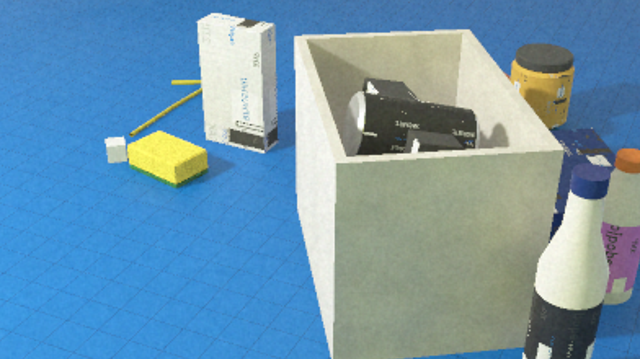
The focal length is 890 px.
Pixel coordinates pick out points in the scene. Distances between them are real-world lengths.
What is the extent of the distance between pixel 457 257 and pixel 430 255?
0.088 feet

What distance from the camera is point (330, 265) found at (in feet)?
2.690

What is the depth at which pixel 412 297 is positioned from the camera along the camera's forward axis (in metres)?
0.825

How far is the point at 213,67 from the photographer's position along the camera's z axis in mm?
1206

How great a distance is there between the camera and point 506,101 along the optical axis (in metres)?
0.879

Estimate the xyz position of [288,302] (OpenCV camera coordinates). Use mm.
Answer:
(-34, 130, 939)

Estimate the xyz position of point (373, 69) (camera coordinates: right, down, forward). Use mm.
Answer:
(60, -125, 1024)

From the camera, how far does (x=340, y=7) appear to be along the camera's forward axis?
176.8 centimetres

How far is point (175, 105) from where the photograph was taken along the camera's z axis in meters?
1.354

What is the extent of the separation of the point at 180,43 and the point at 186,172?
0.502m

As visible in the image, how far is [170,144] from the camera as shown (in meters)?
1.179

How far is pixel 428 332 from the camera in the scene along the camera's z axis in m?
0.848

